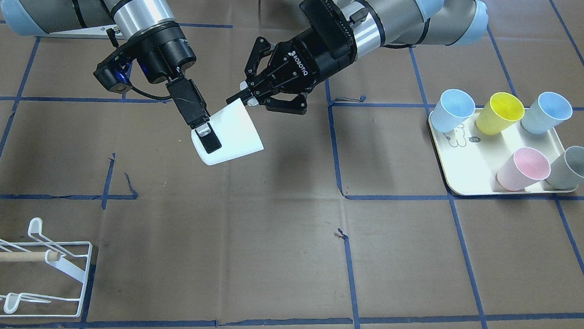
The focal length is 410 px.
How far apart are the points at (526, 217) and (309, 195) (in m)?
0.462
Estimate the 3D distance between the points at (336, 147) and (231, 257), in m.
0.336
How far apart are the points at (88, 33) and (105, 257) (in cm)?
58.0
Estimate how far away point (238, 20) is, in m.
1.104
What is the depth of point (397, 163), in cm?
91.1
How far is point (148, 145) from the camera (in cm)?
90.5
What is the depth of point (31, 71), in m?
0.986
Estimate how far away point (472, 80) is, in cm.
103.9
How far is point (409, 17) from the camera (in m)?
0.560
